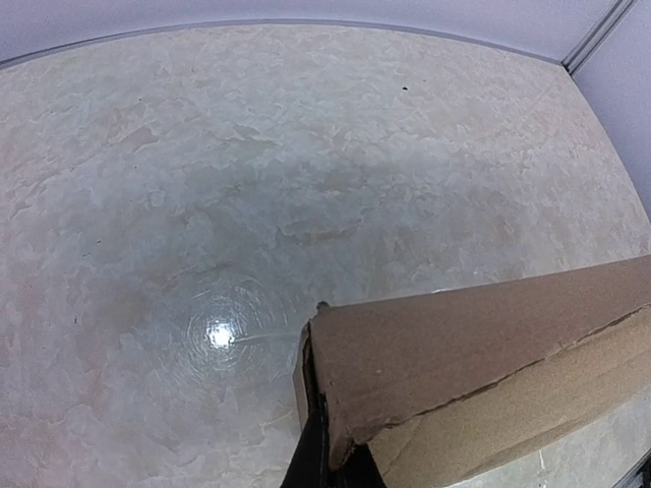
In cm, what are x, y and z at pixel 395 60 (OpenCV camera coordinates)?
(9.4, -25.4, 44.5)

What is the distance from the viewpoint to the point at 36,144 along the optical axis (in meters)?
0.297

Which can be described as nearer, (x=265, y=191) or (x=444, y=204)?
(x=265, y=191)

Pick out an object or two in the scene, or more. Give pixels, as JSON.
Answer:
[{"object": "cardboard box", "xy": [478, 367]}]

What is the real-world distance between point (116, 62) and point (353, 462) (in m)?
0.484

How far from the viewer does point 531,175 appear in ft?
1.367

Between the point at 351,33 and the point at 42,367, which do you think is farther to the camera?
the point at 351,33

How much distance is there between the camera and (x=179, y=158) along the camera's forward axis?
1.066 ft

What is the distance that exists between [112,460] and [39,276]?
6.82 inches

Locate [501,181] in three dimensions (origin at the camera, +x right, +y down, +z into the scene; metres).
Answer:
(0.213, -0.077, 0.398)

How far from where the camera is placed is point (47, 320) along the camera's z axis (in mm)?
241

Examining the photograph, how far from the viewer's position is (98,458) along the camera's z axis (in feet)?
0.690

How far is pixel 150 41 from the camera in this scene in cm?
38.2

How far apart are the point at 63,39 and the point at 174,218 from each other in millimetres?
383

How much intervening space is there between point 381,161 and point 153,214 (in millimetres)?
234

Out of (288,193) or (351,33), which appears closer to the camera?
(288,193)

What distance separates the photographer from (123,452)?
218 mm

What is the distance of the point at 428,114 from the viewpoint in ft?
1.360
